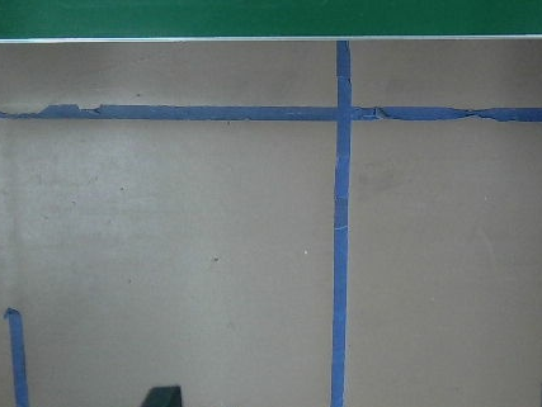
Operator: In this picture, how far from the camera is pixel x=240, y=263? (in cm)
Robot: Approx. 44.6 cm.
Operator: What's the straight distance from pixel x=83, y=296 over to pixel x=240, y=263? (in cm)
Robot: Approx. 12.1 cm.
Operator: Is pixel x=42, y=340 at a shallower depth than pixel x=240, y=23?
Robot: No.
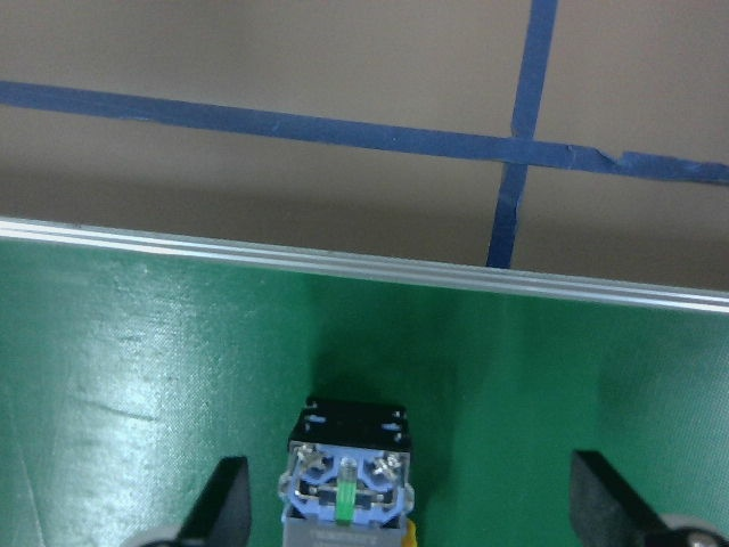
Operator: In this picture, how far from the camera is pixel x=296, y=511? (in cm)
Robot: Approx. 15.0 cm.
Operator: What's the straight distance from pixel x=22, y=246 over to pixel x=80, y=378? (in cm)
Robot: Approx. 4.5 cm.
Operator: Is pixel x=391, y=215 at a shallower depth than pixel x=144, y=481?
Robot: No.
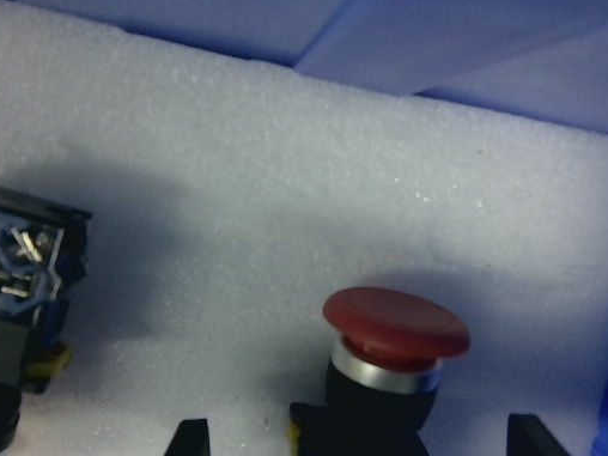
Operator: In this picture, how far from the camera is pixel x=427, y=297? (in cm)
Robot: Approx. 16.7 cm.
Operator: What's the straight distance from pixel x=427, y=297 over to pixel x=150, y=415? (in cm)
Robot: Approx. 8.9 cm.
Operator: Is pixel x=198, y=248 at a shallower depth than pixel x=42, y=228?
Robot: No.
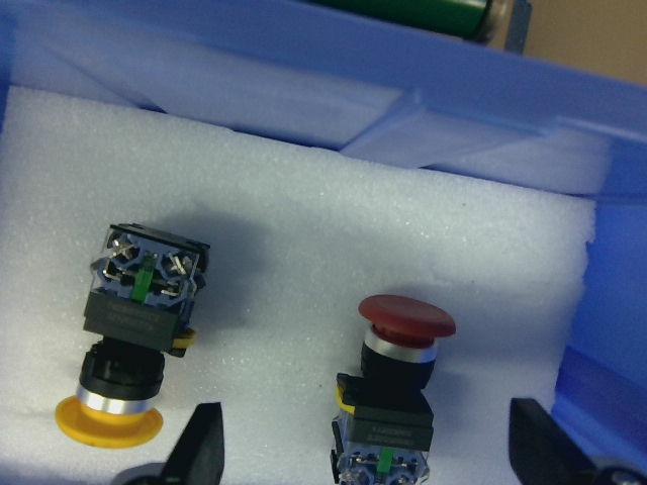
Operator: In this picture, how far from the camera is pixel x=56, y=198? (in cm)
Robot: Approx. 19.0 cm.
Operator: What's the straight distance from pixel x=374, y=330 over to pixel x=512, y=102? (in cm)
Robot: Approx. 11.4 cm.
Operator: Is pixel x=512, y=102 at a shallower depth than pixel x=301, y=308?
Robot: Yes.
